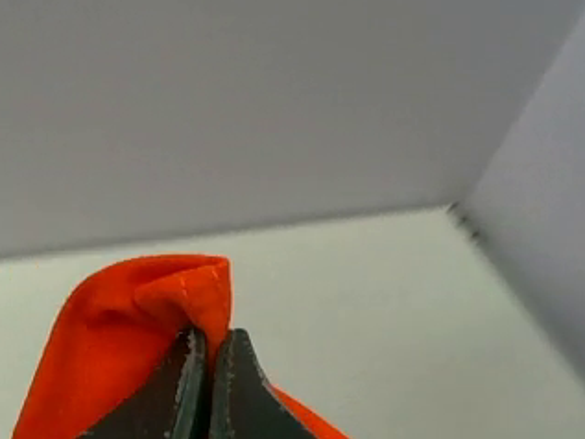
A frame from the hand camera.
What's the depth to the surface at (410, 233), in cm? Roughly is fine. Somewhere near 104cm.
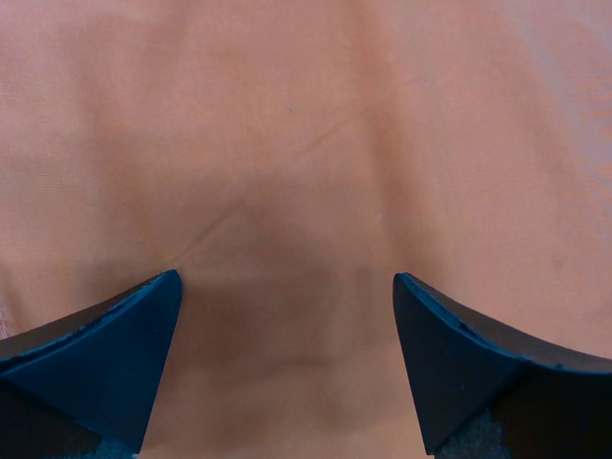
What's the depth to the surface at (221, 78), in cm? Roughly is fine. Somewhere near 16cm.
